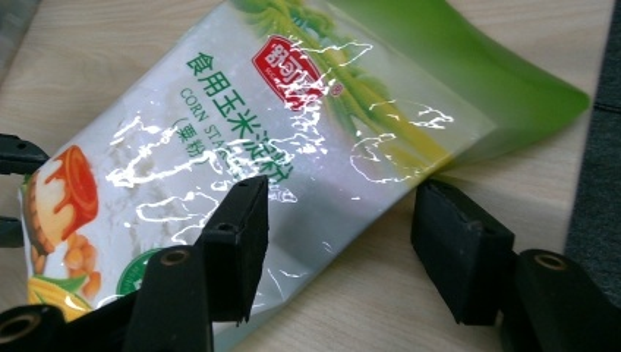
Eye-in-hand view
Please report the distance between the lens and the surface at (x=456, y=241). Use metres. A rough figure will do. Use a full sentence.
The range from the camera to the surface at (x=456, y=241) is 0.07 metres.
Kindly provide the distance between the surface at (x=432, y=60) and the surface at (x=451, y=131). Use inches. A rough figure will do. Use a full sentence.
The surface at (x=432, y=60) and the surface at (x=451, y=131) are 1 inch apart.
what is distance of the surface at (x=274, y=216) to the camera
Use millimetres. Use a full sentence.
The distance between the lens and the surface at (x=274, y=216) is 101 millimetres.
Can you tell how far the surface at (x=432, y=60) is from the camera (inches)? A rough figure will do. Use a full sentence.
Seen from the camera, the surface at (x=432, y=60) lies at a depth of 4 inches.
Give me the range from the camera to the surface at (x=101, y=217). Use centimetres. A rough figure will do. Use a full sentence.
Along the camera's viewing axis, the surface at (x=101, y=217) is 11 centimetres out.
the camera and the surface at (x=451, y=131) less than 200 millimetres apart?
yes
